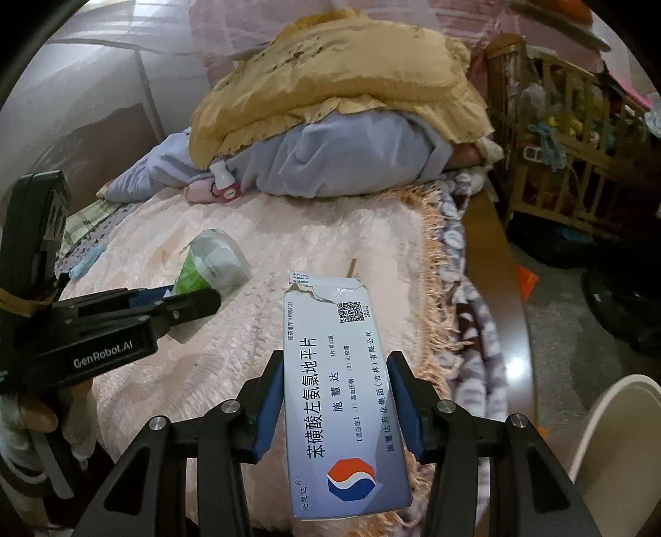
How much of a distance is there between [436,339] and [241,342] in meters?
0.188

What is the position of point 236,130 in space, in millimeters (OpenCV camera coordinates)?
(-212, -359, 452)

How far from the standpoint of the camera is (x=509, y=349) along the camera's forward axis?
0.187m

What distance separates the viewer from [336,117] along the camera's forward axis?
0.306 meters

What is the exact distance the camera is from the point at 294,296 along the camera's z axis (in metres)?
0.132

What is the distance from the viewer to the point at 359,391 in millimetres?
99

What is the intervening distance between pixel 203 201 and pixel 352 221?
44.6 centimetres

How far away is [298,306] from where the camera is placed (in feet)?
0.421

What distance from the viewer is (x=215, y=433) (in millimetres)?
62

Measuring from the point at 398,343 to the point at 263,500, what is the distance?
0.165 m

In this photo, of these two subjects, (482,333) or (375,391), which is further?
(482,333)

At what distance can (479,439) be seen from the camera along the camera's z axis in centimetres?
6.0

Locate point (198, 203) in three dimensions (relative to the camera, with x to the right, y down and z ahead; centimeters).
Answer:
(-36.1, -24.2, 58.9)

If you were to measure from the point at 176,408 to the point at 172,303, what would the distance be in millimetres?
142

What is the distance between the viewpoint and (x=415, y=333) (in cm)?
20.8

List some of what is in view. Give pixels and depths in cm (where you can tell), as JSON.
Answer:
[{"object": "wooden crib", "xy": [569, 136]}, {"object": "torn white medicine box", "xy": [339, 388], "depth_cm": 10.0}]

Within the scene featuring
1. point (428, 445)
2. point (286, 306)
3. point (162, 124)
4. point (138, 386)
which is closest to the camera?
point (428, 445)

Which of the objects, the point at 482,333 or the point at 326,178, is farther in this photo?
the point at 326,178
